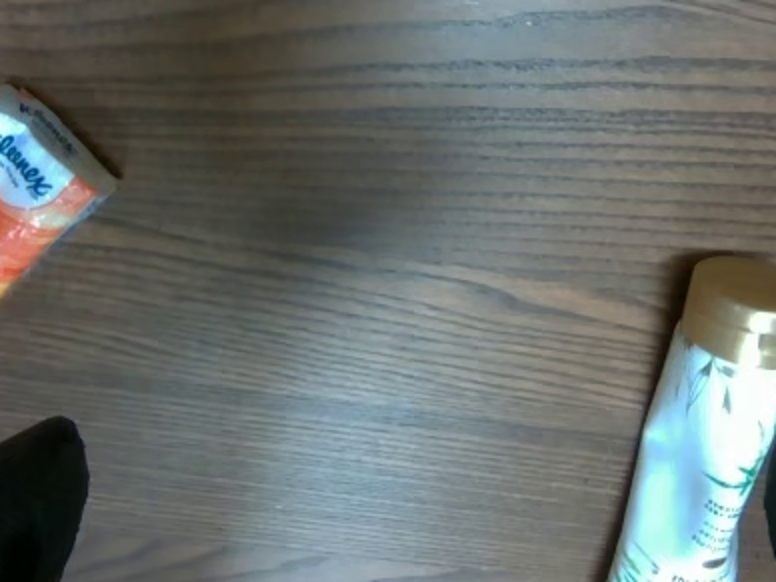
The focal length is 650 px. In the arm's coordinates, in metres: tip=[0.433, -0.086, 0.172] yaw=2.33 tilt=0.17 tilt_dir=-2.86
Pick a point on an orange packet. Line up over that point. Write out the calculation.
Orange packet: pixel (3, 185)
Spot straight below the gripper: (380, 180)
Gap right in the image ≈ -0.135 m
Gap up in the image ≈ 0.006 m
Image right, in the arm's axes = (cos(yaw), sin(yaw)) = (cos(2.33), sin(2.33)) = (-0.688, 0.725)
Image up, in the arm's axes = (-sin(yaw), cos(yaw)) = (-0.725, -0.688)
Move = gap right × image right + gap up × image up = -0.135 × (-0.688, 0.725) + 0.006 × (-0.725, -0.688) = (0.089, -0.102) m
Goal = tip + move = (0.433, -0.086) + (0.089, -0.102) = (0.522, -0.188) m
Length of the move = √(0.089² + (-0.102)²) = 0.135 m
Already lined up (within 0.02 m)? 0.135 ≥ 0.02, so no
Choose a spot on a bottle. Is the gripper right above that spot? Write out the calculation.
Bottle: pixel (741, 343)
Spot straight below the gripper: (380, 180)
Gap right in the image ≈ 0.138 m
Gap up in the image ≈ -0.055 m
Image right, in the arm's axes = (cos(yaw), sin(yaw)) = (cos(2.33), sin(2.33)) = (-0.688, 0.725)
Image up, in the arm's axes = (-sin(yaw), cos(yaw)) = (-0.725, -0.688)
Move = gap right × image right + gap up × image up = 0.138 × (-0.688, 0.725) + (-0.055) × (-0.725, -0.688) = (-0.055, 0.138) m
Goal = tip + move = (0.433, -0.086) + (-0.055, 0.138) = (0.378, 0.052) m
Length of the move = √((-0.055)² + 0.138²) = 0.149 m
Lined up (within 0.02 m)? 0.149 ≥ 0.02, so no
